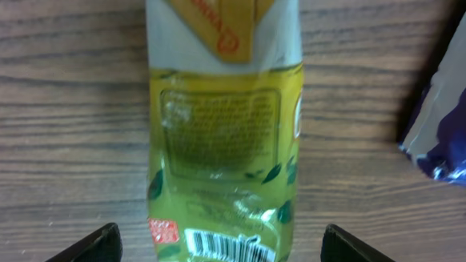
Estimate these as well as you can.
Q: Is the horizontal gap from the purple packet located at column 440, row 143 to the right edge bigger than half the image width?
A: No
Q: Using a depth slice that isolates whichever of the wipes packet located at column 225, row 42 and the purple packet located at column 440, row 143 is nearer, would the slice contain the purple packet located at column 440, row 143?
A: No
Q: If the purple packet located at column 440, row 143 is towed to the right on screen, is it being pulled toward the wipes packet located at column 225, row 42?
A: No
Q: In a depth map where nearer surfaces are rendered brighter, which of the purple packet located at column 440, row 143 or the wipes packet located at column 225, row 42 would appear brighter?
A: The wipes packet
